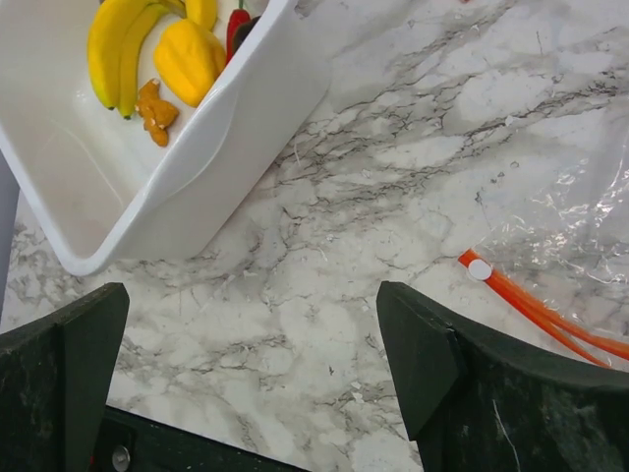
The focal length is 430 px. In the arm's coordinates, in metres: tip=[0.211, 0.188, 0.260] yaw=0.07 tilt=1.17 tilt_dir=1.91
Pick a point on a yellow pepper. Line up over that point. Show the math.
Yellow pepper: at (190, 53)
Where the gripper would land: (424, 313)
Offset right in the picture ≈ -0.197 m
Offset up in the picture ≈ 0.275 m
Picture right, in the arm's axes = (cos(yaw), sin(yaw)) = (cos(0.07), sin(0.07)) = (0.998, 0.070)
Picture up, in the arm's axes = (-sin(yaw), cos(yaw)) = (-0.070, 0.998)
Move = offset right · picture right + offset up · picture up = -0.197 · (0.998, 0.070) + 0.275 · (-0.070, 0.998) = (-0.216, 0.261) m
Goal = tip + move = (0.211, 0.188) + (-0.216, 0.261) = (-0.005, 0.449) m
Distance to move = √((-0.216)² + 0.261²) = 0.339 m
Lined up already (within 0.02 m)? 0.339 ≥ 0.02, so no
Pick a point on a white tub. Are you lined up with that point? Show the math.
White tub: at (154, 186)
Where the gripper would land: (424, 313)
Offset right in the picture ≈ -0.160 m
Offset up in the picture ≈ 0.098 m
Picture right, in the arm's axes = (cos(yaw), sin(yaw)) = (cos(0.07), sin(0.07)) = (0.998, 0.070)
Picture up, in the arm's axes = (-sin(yaw), cos(yaw)) = (-0.070, 0.998)
Move = offset right · picture right + offset up · picture up = -0.160 · (0.998, 0.070) + 0.098 · (-0.070, 0.998) = (-0.167, 0.087) m
Goal = tip + move = (0.211, 0.188) + (-0.167, 0.087) = (0.044, 0.275) m
Distance to move = √((-0.167)² + 0.087²) = 0.188 m
Lined up (within 0.02 m)? 0.188 ≥ 0.02, so no
